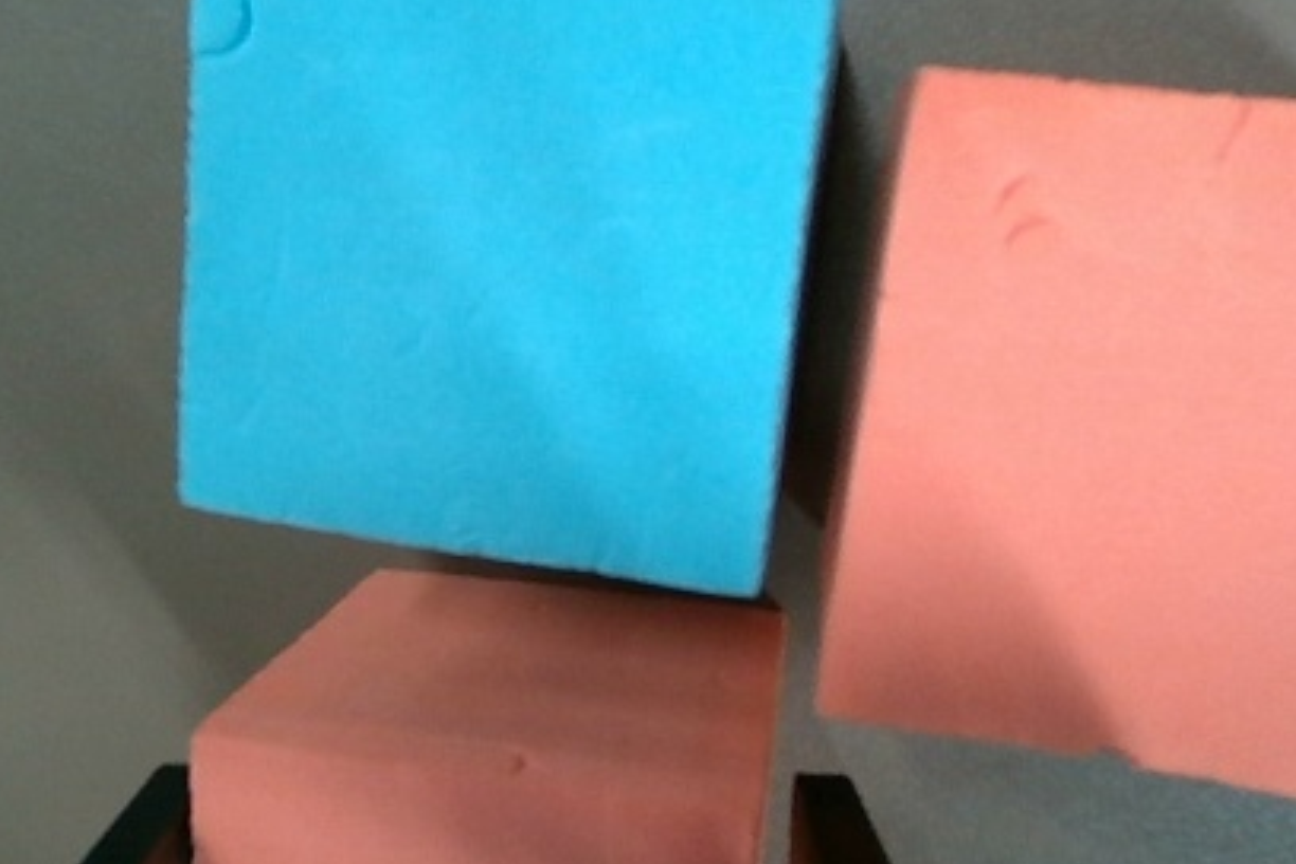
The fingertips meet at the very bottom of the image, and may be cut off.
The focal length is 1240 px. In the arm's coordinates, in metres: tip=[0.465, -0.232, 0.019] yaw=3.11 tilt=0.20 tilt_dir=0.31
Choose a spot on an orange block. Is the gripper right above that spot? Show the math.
Orange block: at (484, 856)
Where the gripper would land: (504, 857)
Error right in the picture ≈ 0.008 m
Error up in the picture ≈ 0.020 m
Picture right, in the arm's axes = (cos(yaw), sin(yaw)) = (cos(3.11), sin(3.11)) = (-1.000, 0.032)
Picture up, in the arm's axes = (-sin(yaw), cos(yaw)) = (-0.032, -1.000)
Move = error right × picture right + error up × picture up = 0.008 × (-1.000, 0.032) + 0.020 × (-0.032, -1.000) = (-0.009, -0.020) m
Goal = tip + move = (0.465, -0.232) + (-0.009, -0.020) = (0.456, -0.252) m
Length of the move = √((-0.009)² + (-0.020)²) = 0.022 m
Lined up (within 0.02 m)? 0.022 ≥ 0.02, so no
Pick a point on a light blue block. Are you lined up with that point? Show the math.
Light blue block: at (503, 252)
Where the gripper would land: (504, 857)
Error right in the picture ≈ 0.011 m
Error up in the picture ≈ 0.081 m
Picture right, in the arm's axes = (cos(yaw), sin(yaw)) = (cos(3.11), sin(3.11)) = (-1.000, 0.032)
Picture up, in the arm's axes = (-sin(yaw), cos(yaw)) = (-0.032, -1.000)
Move = error right × picture right + error up × picture up = 0.011 × (-1.000, 0.032) + 0.081 × (-0.032, -1.000) = (-0.014, -0.081) m
Goal = tip + move = (0.465, -0.232) + (-0.014, -0.081) = (0.451, -0.313) m
Length of the move = √((-0.014)² + (-0.081)²) = 0.082 m
Lined up (within 0.02 m)? 0.082 ≥ 0.02, so no
